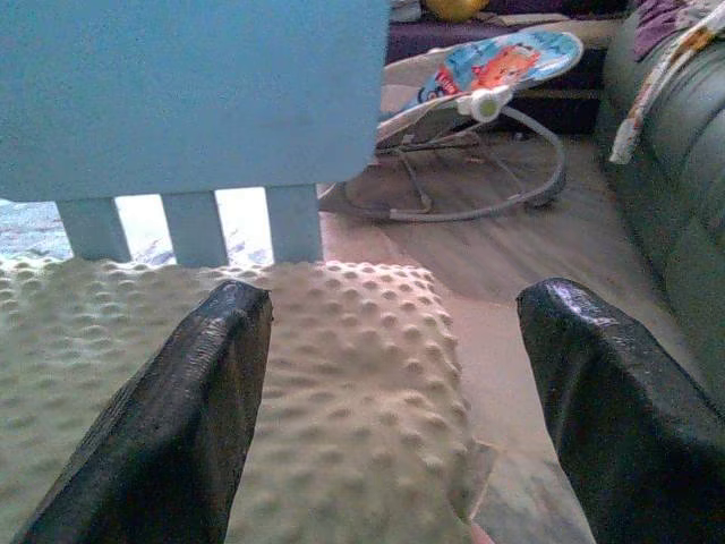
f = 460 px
the surface at <301, 481>-the surface at <640, 125> closer to camera: The surface at <301, 481>.
far object the surface at <87, 370> vs the surface at <292, 524>: The surface at <87, 370>.
the surface at <342, 357> or the surface at <647, 25> in front: The surface at <342, 357>.
viewer distance to the surface at <228, 181>: 39 cm.
line length the surface at <647, 25> to the surface at <342, 357>: 102 cm.
